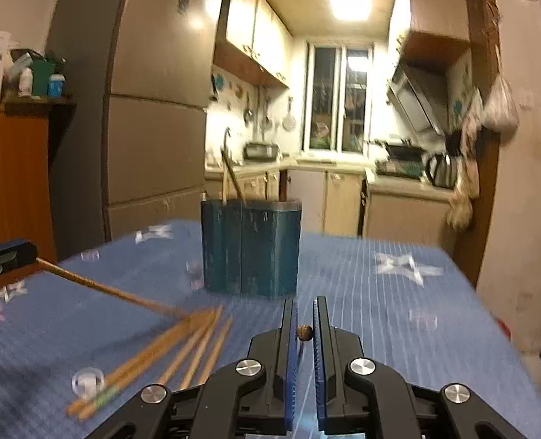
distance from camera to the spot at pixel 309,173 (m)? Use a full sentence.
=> The camera is separated from the spot at pixel 309,173 by 3.079 meters.
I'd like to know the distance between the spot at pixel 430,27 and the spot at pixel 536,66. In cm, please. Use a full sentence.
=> From the spot at pixel 430,27 to the spot at pixel 536,66 it is 61.6 centimeters.
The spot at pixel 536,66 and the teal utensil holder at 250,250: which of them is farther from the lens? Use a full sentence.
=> Depth comparison of the spot at pixel 536,66 and the teal utensil holder at 250,250: the farther is the spot at pixel 536,66.
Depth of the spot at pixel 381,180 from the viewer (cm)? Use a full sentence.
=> The estimated depth of the spot at pixel 381,180 from the camera is 168.5 centimeters.
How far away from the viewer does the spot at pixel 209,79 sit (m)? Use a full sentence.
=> In camera coordinates, the spot at pixel 209,79 has a depth of 1.274 meters.
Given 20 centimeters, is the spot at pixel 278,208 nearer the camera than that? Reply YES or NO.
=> NO
